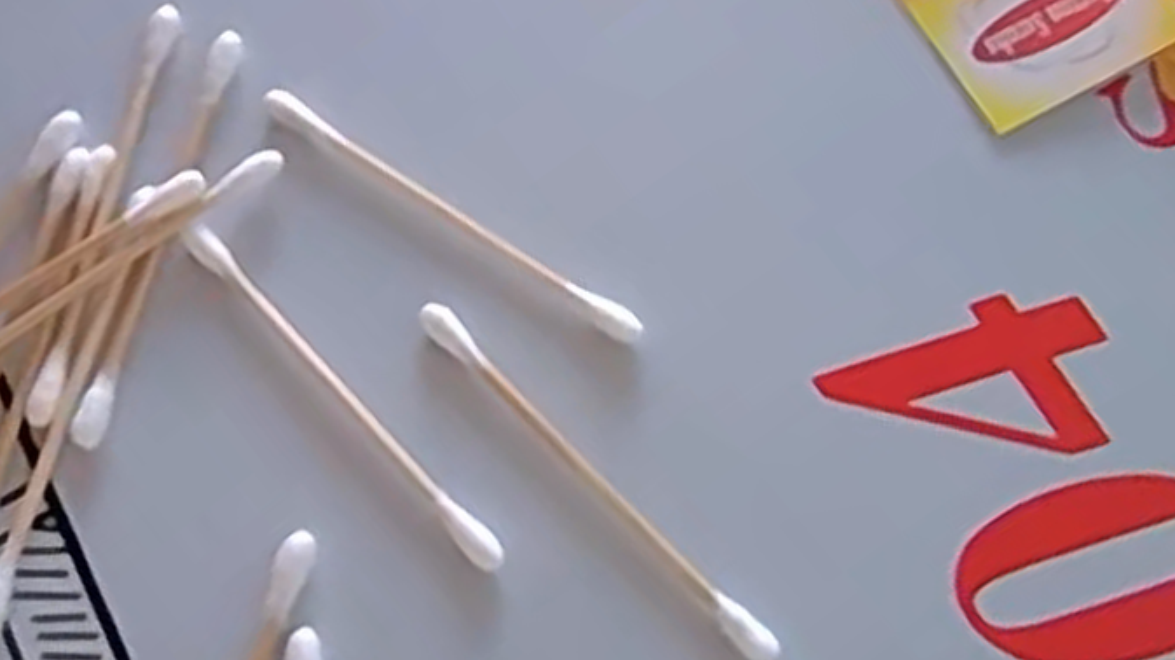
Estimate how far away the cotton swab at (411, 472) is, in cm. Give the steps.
Edges: (187, 231), (498, 569)
True size ~ 7.0 cm
Size in pixels = sqrt((498 - 187)**2 + (569 - 231)**2) = 459 px
Focal length ~ 1330 px
Distance = focal length * true size / size in pixels = 1330 * 7.0 / 459 = 20.3 cm
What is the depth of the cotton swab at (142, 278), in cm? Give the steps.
Edges: (232, 29), (79, 450)
True size ~ 7.0 cm
Size in pixels = sqrt((232 - 79)**2 + (450 - 29)**2) = 448 px
Distance = focal length * true size / size in pixels = 1330 * 7.0 / 448 = 20.8 cm
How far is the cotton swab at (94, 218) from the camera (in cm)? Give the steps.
Edges: (167, 5), (28, 424)
True size ~ 7.0 cm
Size in pixels = sqrt((167 - 28)**2 + (424 - 5)**2) = 441 px
Distance = focal length * true size / size in pixels = 1330 * 7.0 / 441 = 21.1 cm
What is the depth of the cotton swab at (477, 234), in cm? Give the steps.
Edges: (264, 95), (639, 337)
True size ~ 7.1 cm
Size in pixels = sqrt((639 - 264)**2 + (337 - 95)**2) = 446 px
Distance = focal length * true size / size in pixels = 1330 * 7.1 / 446 = 21.2 cm
